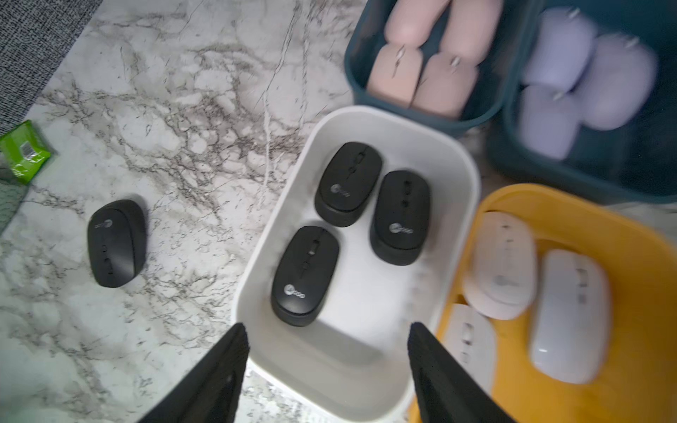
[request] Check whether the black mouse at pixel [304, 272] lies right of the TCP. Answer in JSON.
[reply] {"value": false}
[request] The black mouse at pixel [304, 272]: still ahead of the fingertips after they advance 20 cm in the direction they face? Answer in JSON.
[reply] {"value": false}
